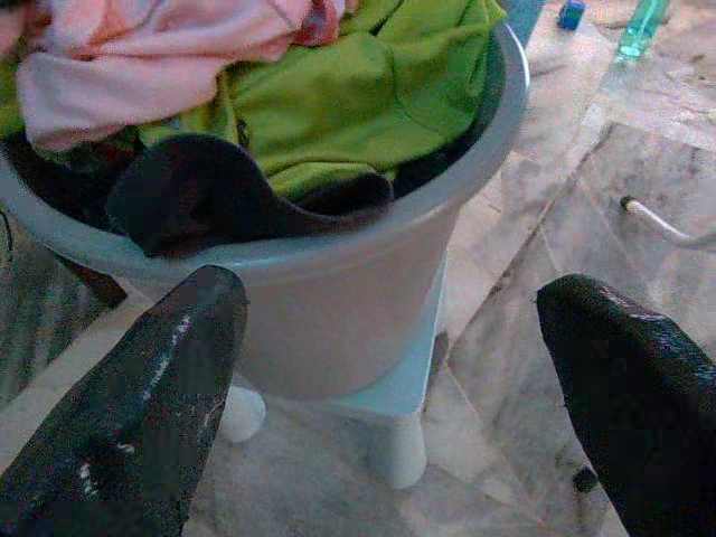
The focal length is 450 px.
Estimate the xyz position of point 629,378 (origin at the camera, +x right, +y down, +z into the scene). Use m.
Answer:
(0.043, 0.018, 0.072)

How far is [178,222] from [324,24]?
133 millimetres

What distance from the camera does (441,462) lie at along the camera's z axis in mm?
655

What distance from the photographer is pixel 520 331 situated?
30.19 inches

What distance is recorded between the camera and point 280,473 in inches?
25.63

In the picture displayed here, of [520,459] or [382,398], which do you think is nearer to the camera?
[382,398]

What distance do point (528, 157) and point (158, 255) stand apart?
0.962 meters

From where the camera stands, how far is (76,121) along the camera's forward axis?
197mm

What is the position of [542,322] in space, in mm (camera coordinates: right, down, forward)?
(42, 13, 103)

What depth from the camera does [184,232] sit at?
0.162m

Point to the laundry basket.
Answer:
[369,295]

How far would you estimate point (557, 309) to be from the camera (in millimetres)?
95

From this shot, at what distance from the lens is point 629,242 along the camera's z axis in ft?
2.815

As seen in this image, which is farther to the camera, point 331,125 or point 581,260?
point 581,260

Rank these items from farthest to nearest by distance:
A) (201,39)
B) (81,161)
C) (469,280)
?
(469,280)
(81,161)
(201,39)

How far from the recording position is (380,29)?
0.258 m

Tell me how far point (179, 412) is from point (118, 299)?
86.4cm

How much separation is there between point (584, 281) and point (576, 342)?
0.013 metres
